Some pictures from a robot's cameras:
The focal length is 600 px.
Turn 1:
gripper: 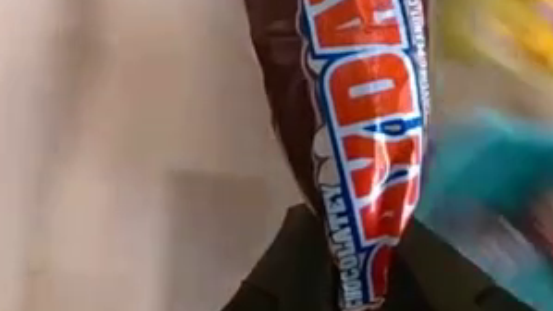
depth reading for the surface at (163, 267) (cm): 24.0
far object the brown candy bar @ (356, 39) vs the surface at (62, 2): surface at (62, 2)
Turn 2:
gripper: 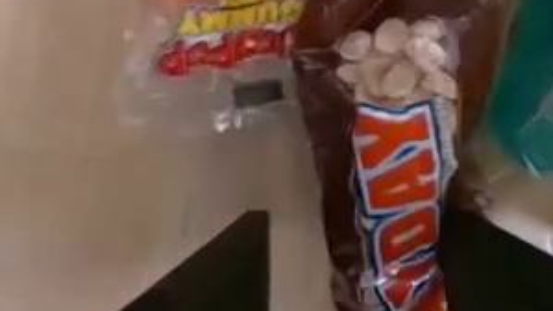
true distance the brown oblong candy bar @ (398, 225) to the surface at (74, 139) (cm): 5.6
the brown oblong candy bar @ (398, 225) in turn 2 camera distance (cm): 9.4
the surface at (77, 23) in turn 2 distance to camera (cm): 9.8
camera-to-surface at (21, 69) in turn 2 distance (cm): 9.8
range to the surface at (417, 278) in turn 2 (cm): 9.8
